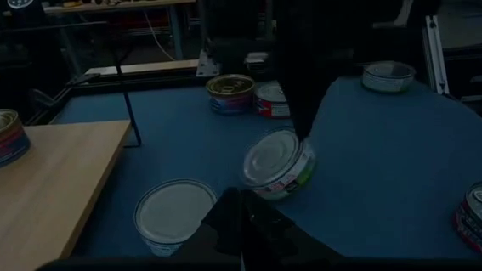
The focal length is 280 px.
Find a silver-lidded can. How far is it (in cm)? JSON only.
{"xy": [470, 220], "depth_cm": 24.8}
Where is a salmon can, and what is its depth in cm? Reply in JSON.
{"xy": [280, 157], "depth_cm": 29.5}
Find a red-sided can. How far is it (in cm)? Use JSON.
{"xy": [272, 106], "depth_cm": 45.1}
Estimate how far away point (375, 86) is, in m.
0.507
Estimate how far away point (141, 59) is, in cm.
308.4
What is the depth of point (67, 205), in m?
0.277
